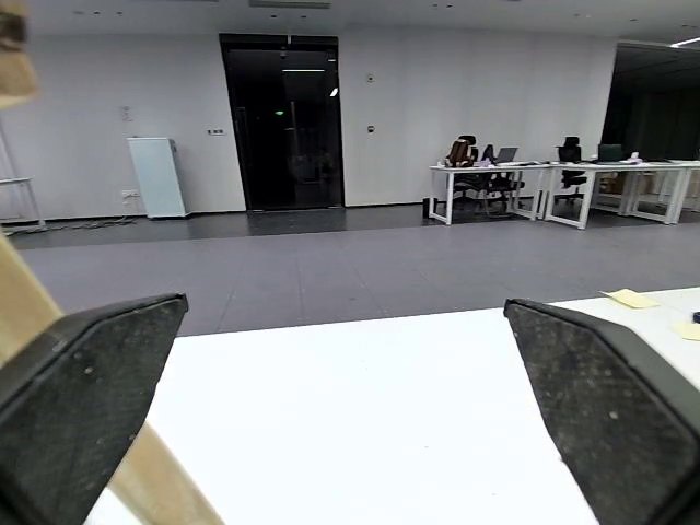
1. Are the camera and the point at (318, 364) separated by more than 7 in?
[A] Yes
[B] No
A
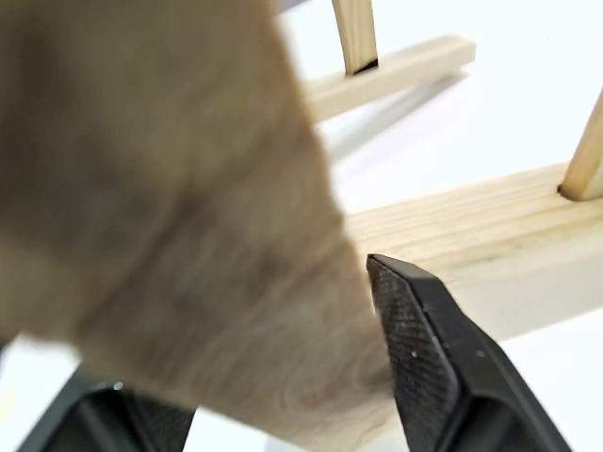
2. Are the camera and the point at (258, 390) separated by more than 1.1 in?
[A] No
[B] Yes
B
